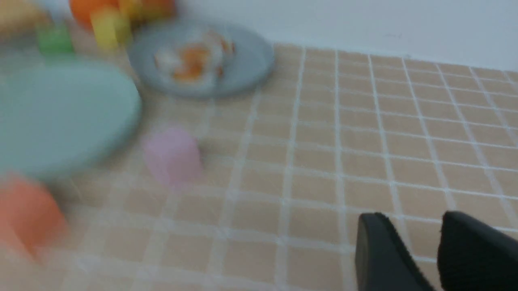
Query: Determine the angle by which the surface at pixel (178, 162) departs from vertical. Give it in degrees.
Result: 2
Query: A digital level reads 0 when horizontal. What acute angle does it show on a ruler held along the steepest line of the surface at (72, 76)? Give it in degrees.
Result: 25
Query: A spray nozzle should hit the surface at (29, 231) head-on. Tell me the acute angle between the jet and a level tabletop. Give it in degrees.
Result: 3
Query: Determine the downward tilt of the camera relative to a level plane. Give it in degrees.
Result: 39
